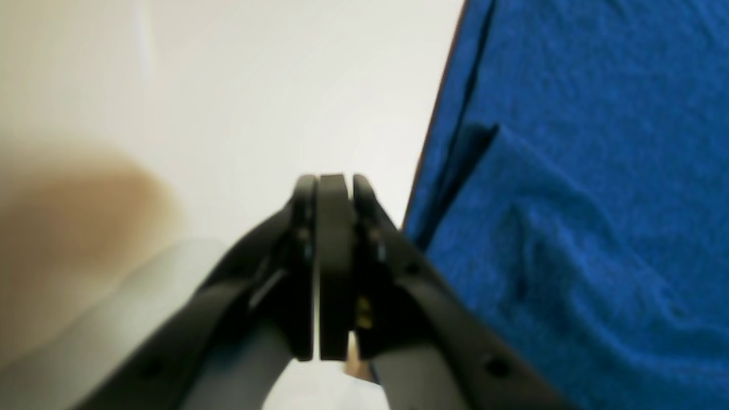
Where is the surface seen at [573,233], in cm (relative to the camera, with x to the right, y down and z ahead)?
(9.4, 1.3, 20.4)

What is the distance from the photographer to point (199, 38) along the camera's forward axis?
169mm

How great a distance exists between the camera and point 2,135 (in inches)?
5.69

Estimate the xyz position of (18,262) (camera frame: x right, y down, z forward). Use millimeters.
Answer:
(-120, 20, 141)

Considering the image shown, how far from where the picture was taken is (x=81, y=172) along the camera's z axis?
0.494ft

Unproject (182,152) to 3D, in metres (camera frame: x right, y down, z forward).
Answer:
(-0.069, -0.020, 0.161)

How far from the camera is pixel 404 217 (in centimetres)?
18.5

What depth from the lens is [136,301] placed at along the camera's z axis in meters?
0.150

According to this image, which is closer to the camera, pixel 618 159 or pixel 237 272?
pixel 237 272

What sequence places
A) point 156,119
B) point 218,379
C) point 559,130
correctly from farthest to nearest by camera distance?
point 559,130 > point 156,119 > point 218,379

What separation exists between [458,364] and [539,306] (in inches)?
5.71

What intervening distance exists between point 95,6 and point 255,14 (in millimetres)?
59

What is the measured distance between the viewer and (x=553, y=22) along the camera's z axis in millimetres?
220

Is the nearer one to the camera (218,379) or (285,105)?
(218,379)

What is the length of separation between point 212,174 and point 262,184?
1.9 cm

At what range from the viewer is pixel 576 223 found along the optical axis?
0.675 ft

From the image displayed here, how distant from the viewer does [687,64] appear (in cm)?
24.7

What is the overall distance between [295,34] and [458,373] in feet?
0.512

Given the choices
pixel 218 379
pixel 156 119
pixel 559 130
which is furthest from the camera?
pixel 559 130

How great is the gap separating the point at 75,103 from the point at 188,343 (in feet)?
0.430

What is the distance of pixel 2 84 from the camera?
14.7 centimetres

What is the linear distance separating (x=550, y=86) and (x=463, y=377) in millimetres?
187
